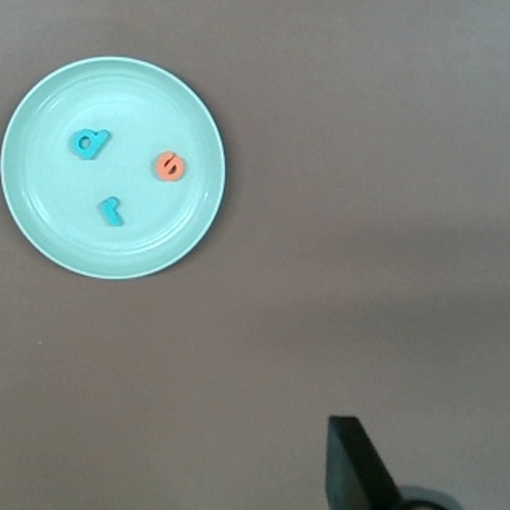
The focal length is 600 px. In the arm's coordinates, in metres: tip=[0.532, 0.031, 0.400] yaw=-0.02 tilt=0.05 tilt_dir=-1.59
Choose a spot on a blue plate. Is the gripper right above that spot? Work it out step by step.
Blue plate: at (91, 201)
Where the gripper would land: (180, 204)
Error right in the picture ≈ -0.082 m
Error up in the picture ≈ 0.004 m
Picture right, in the arm's axes = (cos(yaw), sin(yaw)) = (cos(-0.02), sin(-0.02)) = (1.000, -0.020)
Picture up, in the arm's axes = (-sin(yaw), cos(yaw)) = (0.020, 1.000)
Move = error right × picture right + error up × picture up = -0.082 × (1.000, -0.020) + 0.004 × (0.020, 1.000) = (-0.082, 0.006) m
Goal = tip + move = (0.532, 0.031) + (-0.082, 0.006) = (0.450, 0.037) m
Length of the move = √((-0.082)² + 0.006²) = 0.082 m
Lined up (within 0.02 m)? 0.082 ≥ 0.02, so no
